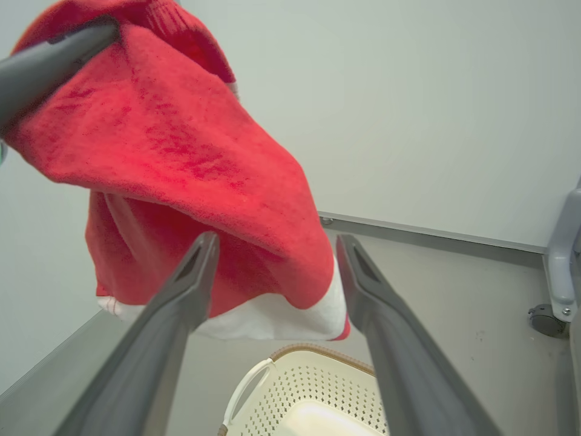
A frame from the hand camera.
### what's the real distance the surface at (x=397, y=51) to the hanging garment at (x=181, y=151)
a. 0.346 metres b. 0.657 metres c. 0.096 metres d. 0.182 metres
b

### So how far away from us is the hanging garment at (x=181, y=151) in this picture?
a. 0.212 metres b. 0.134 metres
b

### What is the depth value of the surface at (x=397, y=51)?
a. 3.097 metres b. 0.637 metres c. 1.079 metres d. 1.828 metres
b

